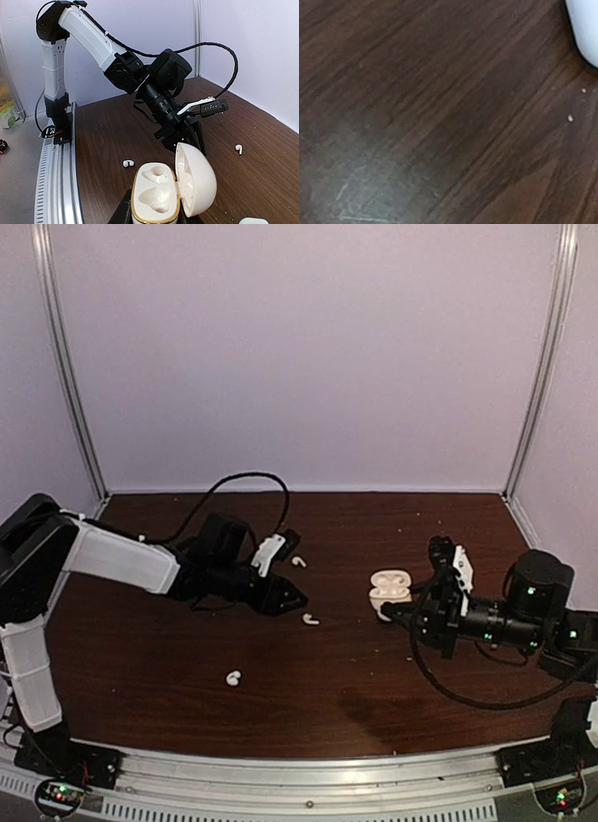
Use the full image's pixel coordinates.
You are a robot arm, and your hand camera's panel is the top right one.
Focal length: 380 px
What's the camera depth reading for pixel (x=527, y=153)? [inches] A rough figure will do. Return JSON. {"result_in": 7}
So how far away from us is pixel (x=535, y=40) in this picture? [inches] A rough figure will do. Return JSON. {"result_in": 8}
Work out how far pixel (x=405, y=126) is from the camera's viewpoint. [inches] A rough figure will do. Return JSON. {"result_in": 7}
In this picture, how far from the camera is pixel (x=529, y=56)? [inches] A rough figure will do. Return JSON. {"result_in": 8}
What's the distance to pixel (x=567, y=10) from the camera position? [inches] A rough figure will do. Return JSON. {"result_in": 9}
